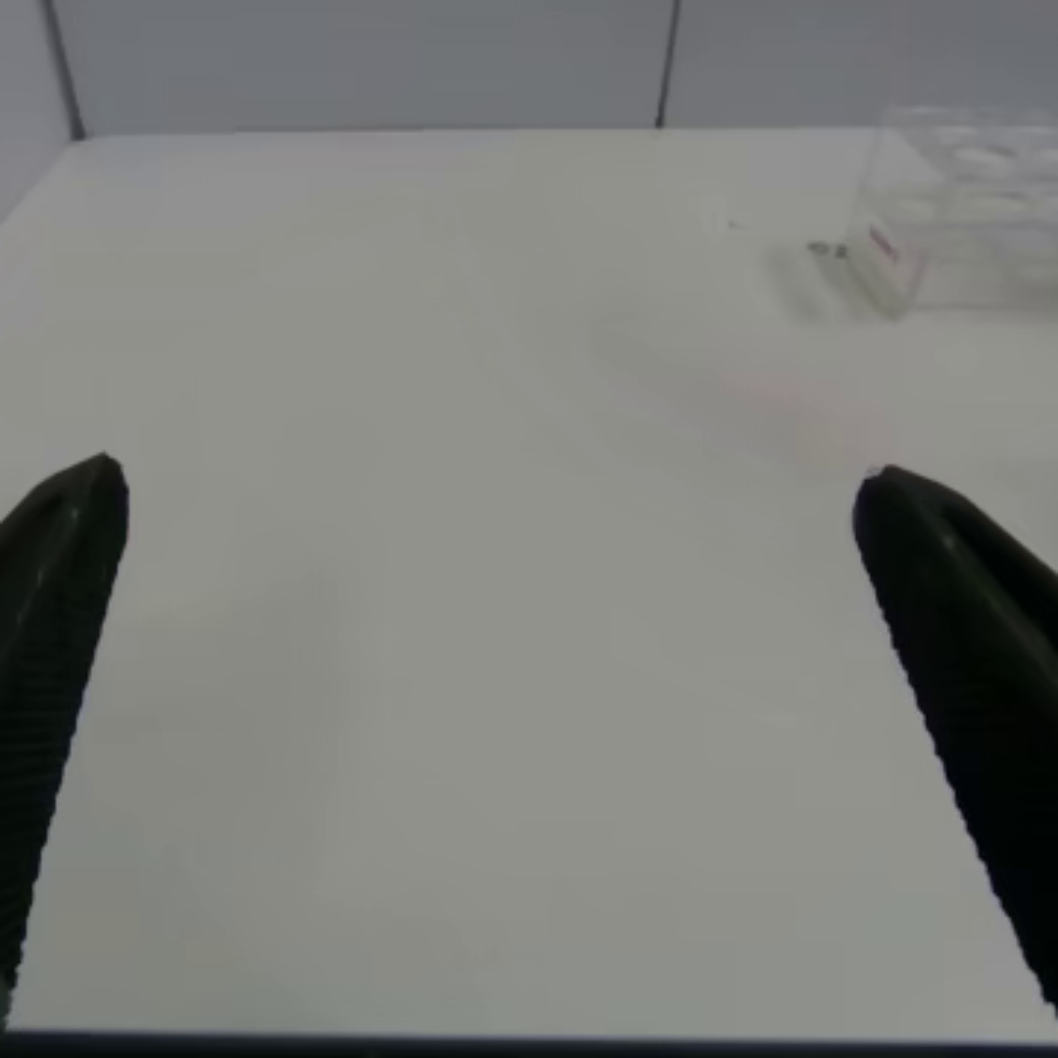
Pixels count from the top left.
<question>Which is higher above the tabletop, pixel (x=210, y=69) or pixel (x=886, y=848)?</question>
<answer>pixel (x=210, y=69)</answer>
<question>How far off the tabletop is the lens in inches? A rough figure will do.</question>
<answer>9</answer>
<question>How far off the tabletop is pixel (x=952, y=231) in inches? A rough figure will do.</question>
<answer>1</answer>
